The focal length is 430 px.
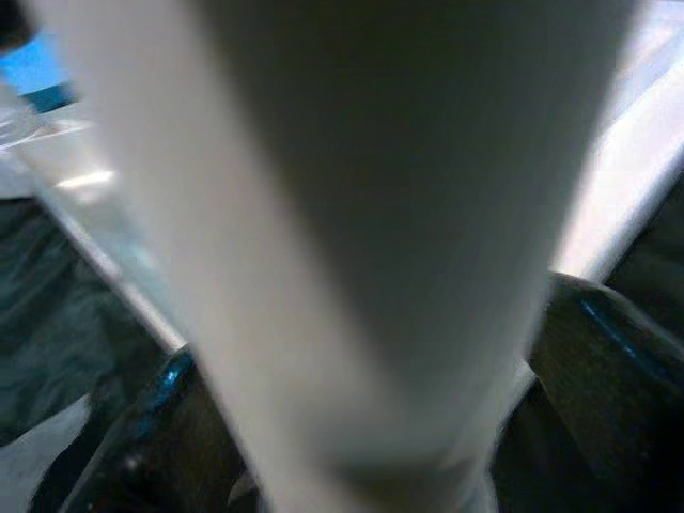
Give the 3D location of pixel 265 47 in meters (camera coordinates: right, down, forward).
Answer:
(-0.008, -0.020, 0.043)

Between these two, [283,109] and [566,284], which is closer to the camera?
[283,109]

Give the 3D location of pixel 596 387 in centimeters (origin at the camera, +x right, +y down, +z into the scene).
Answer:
(4.0, 2.1, 6.7)

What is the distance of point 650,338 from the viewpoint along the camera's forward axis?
0.062 metres

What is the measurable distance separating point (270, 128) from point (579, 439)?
75 millimetres

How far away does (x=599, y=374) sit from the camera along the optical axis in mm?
66

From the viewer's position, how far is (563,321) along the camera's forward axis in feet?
0.236

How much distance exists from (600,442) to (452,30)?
66mm

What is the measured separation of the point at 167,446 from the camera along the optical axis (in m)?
0.062

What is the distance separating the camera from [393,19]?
4.2 cm

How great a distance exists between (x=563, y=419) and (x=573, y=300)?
0.083ft

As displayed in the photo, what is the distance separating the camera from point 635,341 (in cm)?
6.2

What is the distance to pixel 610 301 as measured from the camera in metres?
0.069

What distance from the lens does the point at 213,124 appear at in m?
0.044

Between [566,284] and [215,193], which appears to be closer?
[215,193]
